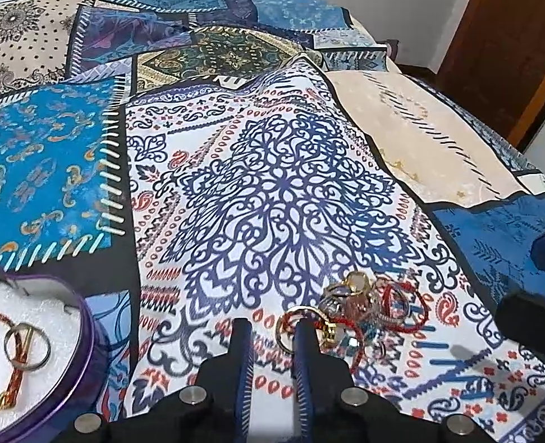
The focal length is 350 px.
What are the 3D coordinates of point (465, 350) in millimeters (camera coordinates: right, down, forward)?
(81, 53, 121)

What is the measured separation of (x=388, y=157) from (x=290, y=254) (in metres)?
0.117

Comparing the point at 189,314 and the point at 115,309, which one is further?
the point at 115,309

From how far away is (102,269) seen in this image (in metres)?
0.168

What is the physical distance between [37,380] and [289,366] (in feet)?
0.334

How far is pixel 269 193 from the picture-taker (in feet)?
0.524

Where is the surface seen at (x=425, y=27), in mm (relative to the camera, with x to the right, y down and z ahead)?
(927, -1202, 1725)

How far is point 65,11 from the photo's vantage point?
1.332ft

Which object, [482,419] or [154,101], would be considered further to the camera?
[154,101]

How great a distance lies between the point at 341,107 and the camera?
24.4 cm

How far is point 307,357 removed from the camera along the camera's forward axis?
94mm

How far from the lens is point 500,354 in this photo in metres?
0.116

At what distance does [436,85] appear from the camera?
1965 mm

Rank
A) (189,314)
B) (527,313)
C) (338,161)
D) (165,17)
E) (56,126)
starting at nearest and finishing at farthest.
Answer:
(527,313)
(189,314)
(338,161)
(56,126)
(165,17)

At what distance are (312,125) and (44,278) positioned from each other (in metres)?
0.166

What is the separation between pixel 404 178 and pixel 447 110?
0.177 meters

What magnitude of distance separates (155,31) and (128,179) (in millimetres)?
436

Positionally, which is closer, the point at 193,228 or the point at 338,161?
the point at 193,228

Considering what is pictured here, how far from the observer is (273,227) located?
14.9 cm

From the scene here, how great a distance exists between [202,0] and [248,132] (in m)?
0.579

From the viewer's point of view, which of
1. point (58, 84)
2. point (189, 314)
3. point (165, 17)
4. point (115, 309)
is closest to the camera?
point (189, 314)

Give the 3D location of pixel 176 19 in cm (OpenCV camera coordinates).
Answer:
(-17.4, -36.9, 53.5)

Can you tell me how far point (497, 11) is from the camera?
1.344 m
